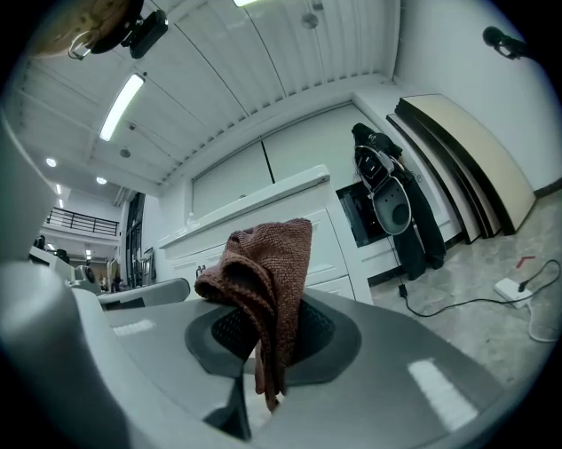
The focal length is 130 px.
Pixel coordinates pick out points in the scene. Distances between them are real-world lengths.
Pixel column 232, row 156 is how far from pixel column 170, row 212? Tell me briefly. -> roughly 1.83 m
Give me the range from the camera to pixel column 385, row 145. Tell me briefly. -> About 0.92 m.
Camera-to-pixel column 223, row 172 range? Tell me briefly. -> 2.34 m, roughly.
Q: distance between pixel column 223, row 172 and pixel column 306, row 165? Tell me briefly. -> I get 1.58 m.
